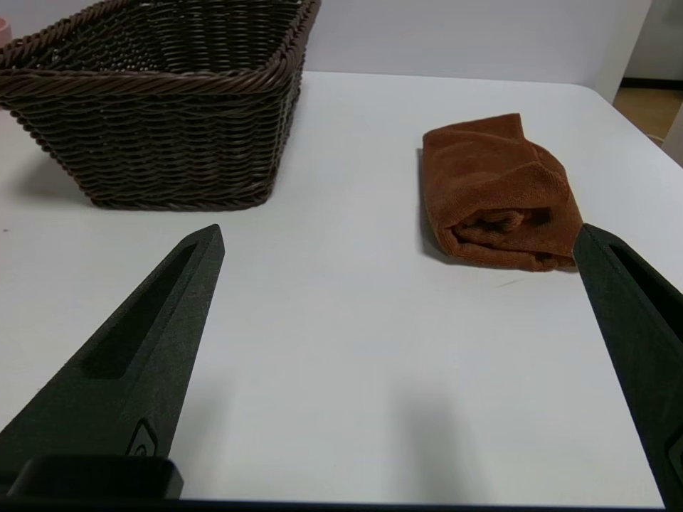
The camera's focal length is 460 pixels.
Question: how far is it the surface at (326, 59) to the surface at (403, 335)
Answer in millimetres. No need to be exact.
Answer: 451 mm

Question: depth check: the surface at (436, 451) vs the surface at (403, 335), which is farther
Answer: the surface at (403, 335)

Question: ok so the surface at (587, 183) and the surface at (616, 137), which one is further away from the camera in this shot
Answer: the surface at (616, 137)

Question: Give me the depth of the surface at (326, 59). Answer in millimetres. No need to be exact.
Answer: 591 mm

